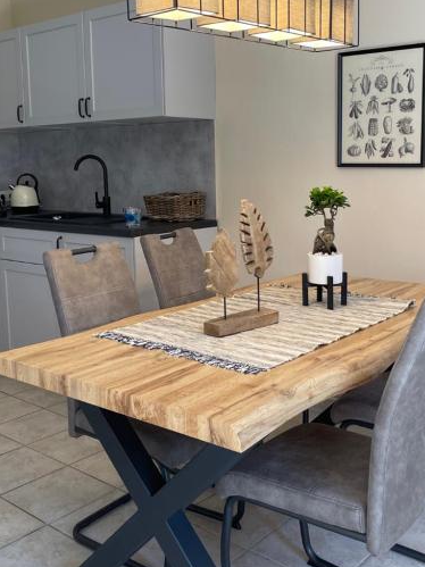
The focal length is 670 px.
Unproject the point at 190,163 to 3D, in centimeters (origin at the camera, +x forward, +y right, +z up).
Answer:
(378, -13, 69)

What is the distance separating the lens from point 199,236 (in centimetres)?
364

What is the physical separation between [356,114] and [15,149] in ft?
8.93

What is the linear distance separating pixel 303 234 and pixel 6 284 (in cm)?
186

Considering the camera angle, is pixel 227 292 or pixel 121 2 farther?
pixel 121 2

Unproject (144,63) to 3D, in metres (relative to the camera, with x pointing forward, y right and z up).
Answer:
(3.39, -0.35, 1.14)

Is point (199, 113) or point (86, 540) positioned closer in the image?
point (86, 540)

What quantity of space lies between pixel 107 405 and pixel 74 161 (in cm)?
314

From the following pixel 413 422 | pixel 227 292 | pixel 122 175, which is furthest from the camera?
pixel 122 175

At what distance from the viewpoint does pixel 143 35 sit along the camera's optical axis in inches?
133

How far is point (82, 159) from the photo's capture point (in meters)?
4.07

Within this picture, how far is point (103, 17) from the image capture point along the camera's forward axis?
3.55m

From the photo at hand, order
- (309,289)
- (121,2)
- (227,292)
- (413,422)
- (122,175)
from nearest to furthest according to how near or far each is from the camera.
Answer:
(413,422)
(227,292)
(309,289)
(121,2)
(122,175)

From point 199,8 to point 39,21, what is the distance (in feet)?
9.93

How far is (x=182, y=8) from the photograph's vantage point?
1.78 m

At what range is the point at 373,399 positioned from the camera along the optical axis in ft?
7.48

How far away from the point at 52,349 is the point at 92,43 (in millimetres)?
2312

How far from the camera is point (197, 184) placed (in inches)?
148

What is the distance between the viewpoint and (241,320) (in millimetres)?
2041

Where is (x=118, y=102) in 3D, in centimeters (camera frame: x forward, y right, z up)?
(356, -51, 97)

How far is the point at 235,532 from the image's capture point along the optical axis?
7.76 ft

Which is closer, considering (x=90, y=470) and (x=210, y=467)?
(x=210, y=467)

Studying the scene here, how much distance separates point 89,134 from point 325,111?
1771mm
